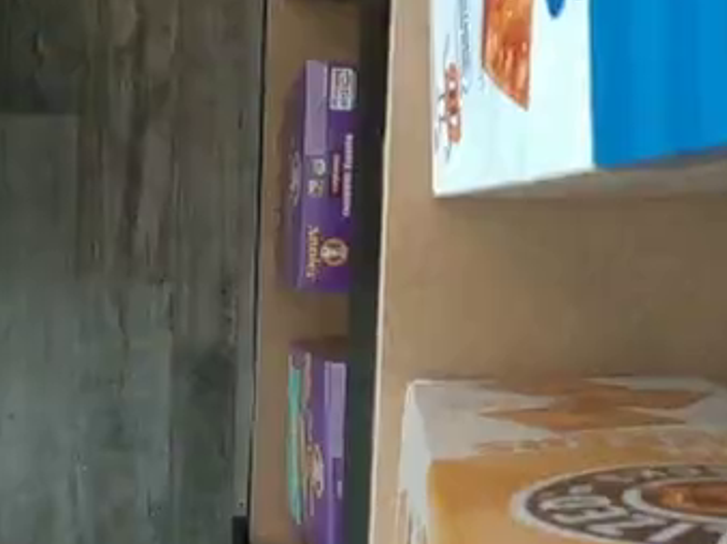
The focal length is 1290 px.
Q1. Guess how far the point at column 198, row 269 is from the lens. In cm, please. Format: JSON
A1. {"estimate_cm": 102.5}

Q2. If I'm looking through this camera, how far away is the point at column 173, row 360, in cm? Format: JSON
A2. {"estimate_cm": 102.3}

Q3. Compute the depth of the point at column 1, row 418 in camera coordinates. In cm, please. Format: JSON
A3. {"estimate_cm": 100.6}

